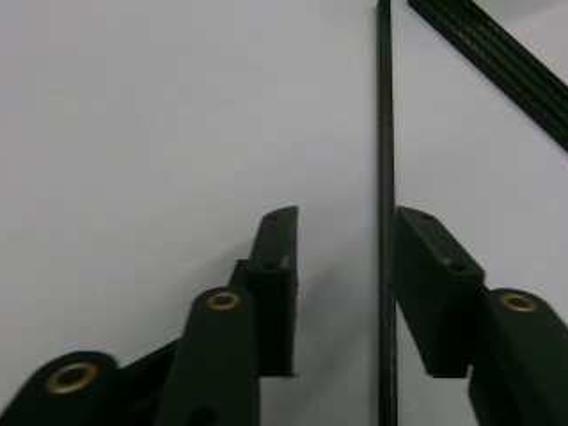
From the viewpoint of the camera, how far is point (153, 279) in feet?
0.405

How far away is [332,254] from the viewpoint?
0.126 metres

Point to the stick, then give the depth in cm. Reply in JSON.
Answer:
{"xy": [384, 178], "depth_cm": 13.9}

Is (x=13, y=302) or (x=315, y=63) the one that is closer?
(x=13, y=302)

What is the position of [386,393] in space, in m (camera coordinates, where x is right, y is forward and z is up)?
(0.029, 0.108, -0.052)

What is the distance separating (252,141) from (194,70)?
44mm

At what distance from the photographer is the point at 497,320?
0.062 meters

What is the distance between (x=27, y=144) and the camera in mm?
146

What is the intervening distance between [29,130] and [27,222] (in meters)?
0.039

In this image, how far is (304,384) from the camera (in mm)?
110

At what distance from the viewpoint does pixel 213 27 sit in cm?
17.3

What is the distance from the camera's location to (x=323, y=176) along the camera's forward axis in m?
0.139

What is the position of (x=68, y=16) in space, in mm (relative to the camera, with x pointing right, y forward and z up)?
(-94, 176, 86)

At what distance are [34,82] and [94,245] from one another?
0.079 meters

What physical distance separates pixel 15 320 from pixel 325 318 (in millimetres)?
92

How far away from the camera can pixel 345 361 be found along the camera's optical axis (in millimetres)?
112

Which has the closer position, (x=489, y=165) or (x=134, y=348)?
(x=134, y=348)

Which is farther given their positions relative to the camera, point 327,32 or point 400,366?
point 327,32
